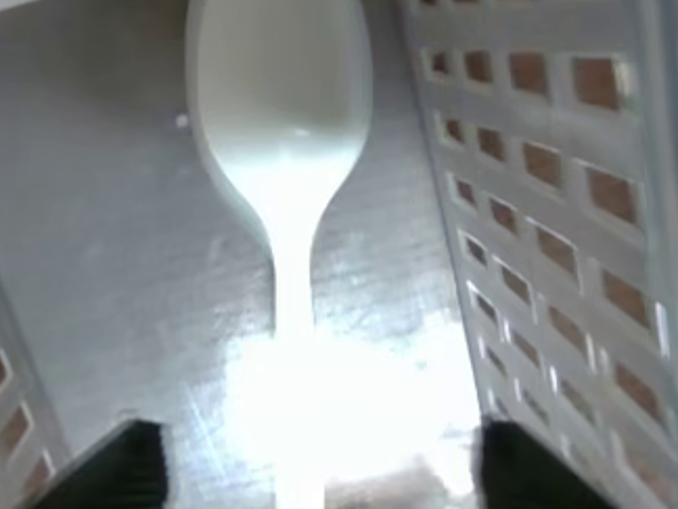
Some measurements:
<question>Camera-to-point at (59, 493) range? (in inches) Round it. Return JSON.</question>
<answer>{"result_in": 3}</answer>
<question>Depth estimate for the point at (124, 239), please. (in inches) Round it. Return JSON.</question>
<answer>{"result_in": 6}</answer>
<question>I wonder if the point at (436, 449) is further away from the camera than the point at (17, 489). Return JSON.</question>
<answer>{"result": true}</answer>
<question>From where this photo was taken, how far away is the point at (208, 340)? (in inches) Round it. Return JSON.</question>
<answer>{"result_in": 6}</answer>
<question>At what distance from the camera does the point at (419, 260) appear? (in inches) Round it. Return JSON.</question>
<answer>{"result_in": 6}</answer>
